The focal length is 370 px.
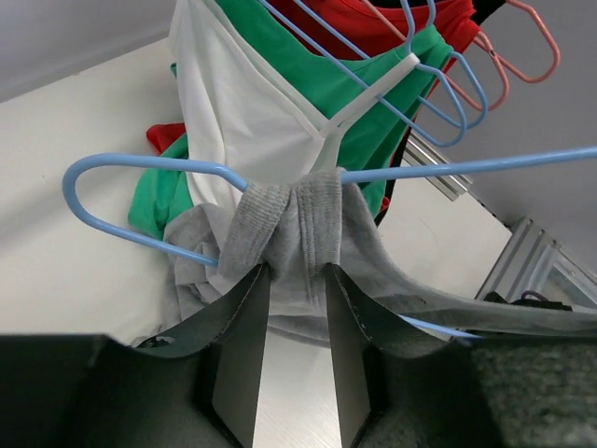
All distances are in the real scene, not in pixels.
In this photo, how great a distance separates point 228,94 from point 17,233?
318 mm

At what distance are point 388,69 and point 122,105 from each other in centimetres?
45.9

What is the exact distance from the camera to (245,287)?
0.115 m

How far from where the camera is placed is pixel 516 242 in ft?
2.255

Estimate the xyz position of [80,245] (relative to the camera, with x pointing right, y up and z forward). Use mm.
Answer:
(-281, -21, 464)

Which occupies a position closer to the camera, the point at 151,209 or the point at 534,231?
the point at 151,209

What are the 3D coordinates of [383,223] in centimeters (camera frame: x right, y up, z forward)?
(14.0, 1.1, 61.7)

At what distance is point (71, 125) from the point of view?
0.530 metres

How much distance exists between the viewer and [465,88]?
642 mm

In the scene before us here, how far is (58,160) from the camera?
19.79 inches

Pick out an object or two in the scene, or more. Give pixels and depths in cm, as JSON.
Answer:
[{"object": "bunched grey strap", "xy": [297, 219], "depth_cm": 14.6}]

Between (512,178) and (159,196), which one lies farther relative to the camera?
(512,178)

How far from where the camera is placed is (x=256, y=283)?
120 mm

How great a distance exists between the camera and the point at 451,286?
0.605 metres

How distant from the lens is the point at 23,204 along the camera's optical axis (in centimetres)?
46.6

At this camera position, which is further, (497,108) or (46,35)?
(497,108)

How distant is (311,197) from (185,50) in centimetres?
32.9

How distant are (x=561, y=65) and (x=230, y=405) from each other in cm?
67.4
